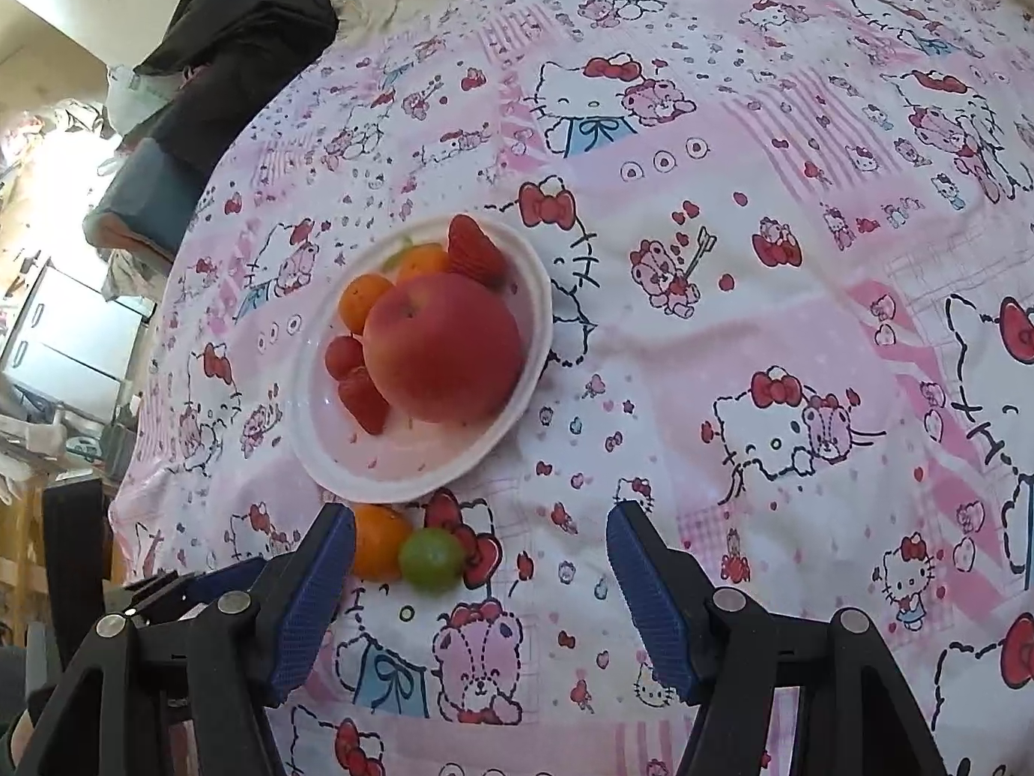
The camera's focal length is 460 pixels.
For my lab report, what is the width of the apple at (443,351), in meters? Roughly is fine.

0.08 meters

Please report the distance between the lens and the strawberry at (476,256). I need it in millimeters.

263 millimeters

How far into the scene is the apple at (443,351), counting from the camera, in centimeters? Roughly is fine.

22 centimeters

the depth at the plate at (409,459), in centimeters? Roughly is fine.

27 centimeters

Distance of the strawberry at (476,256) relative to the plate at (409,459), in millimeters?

126 millimeters

